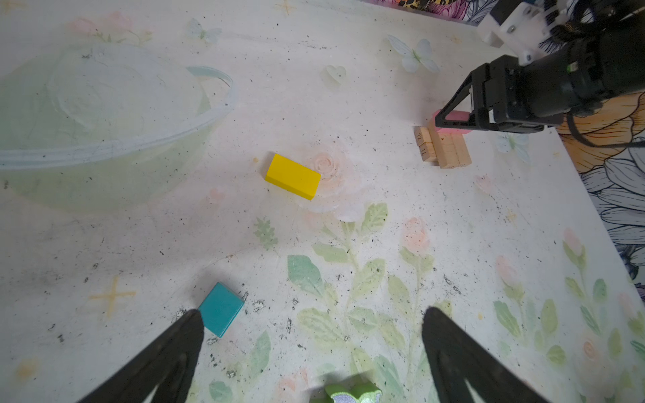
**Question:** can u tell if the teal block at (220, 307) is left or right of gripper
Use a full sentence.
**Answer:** Relative to the end effector, the teal block at (220, 307) falls on the left.

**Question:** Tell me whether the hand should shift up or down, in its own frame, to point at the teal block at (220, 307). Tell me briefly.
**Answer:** It's down in the gripper's frame.

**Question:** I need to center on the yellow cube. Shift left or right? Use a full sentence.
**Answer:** With respect to the fingers, the yellow cube is located on the left.

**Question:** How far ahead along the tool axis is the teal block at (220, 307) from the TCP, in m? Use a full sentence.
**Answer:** Moving straight along its axis, the tool tip reaches the level of the teal block at (220, 307) after 0.072 m.

